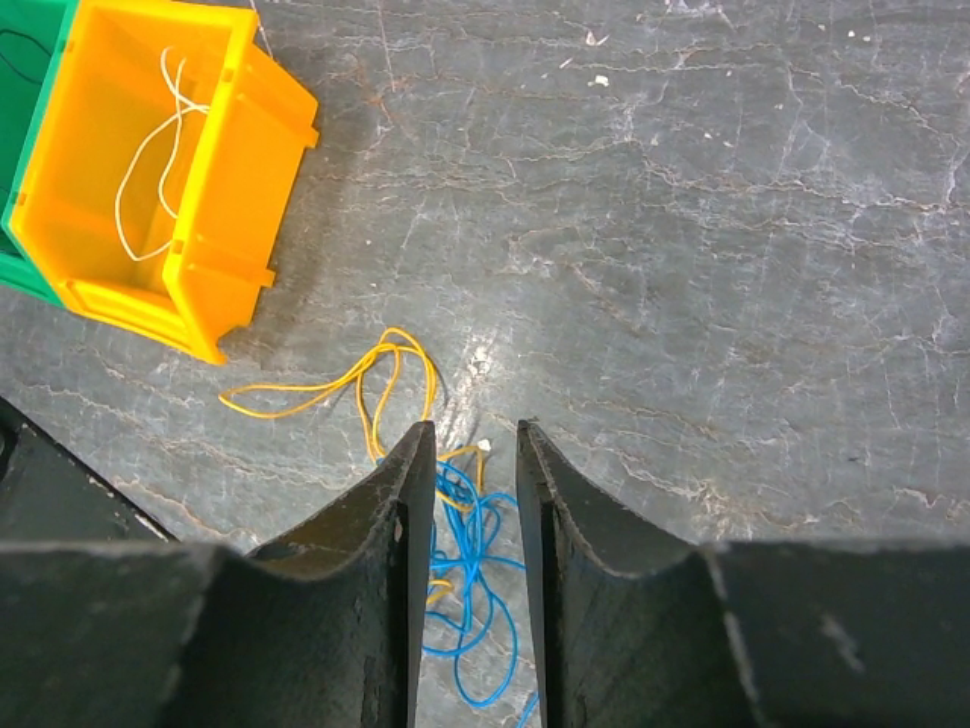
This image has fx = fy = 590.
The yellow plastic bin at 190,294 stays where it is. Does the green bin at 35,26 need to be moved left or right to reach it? right
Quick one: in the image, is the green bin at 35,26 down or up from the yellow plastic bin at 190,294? up
